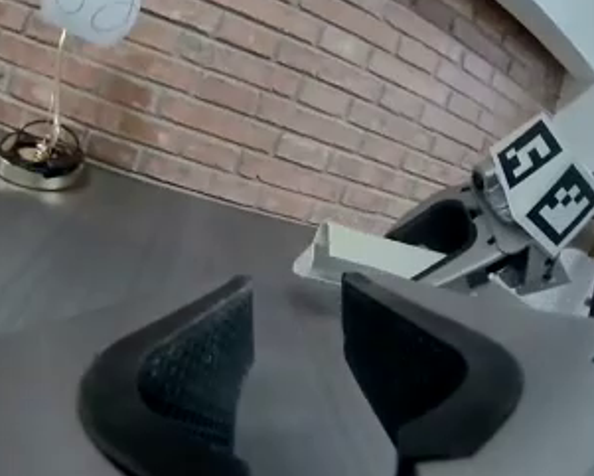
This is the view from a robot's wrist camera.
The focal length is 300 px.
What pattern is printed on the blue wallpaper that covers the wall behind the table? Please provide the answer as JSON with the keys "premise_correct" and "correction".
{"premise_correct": false, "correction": "The wall behind the table is not covered in blue wallpaper; it has a reddish-brown brick surface."}
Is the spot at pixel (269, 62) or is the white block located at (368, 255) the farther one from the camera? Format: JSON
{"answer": "spot at pixel (269, 62)"}
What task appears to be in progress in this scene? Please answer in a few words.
Robotic handling of a pale object.
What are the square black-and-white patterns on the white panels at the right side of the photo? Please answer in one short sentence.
They are fiducial markers.
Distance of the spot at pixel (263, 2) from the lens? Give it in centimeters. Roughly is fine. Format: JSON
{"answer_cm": 42}
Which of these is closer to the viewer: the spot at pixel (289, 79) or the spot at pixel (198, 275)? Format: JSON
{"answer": "spot at pixel (198, 275)"}
